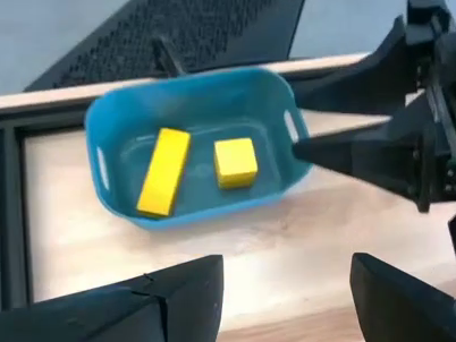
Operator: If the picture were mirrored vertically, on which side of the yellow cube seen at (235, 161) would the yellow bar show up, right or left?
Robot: left
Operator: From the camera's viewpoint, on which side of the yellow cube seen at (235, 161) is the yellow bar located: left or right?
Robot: left
